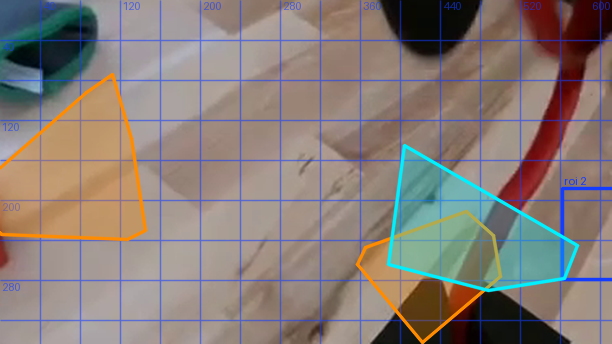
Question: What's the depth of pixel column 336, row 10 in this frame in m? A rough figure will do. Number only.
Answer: 0.40

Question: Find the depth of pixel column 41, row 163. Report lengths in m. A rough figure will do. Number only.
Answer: 0.28

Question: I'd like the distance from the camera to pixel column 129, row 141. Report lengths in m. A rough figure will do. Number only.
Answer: 0.30

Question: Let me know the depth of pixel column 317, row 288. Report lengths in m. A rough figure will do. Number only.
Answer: 0.26

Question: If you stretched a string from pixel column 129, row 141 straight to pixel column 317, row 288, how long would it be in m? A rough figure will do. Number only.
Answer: 0.13

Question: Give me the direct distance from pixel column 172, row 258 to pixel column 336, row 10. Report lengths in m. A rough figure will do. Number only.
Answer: 0.23

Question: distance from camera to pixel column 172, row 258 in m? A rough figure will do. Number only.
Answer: 0.26

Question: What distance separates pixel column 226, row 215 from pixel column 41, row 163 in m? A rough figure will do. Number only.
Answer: 0.09

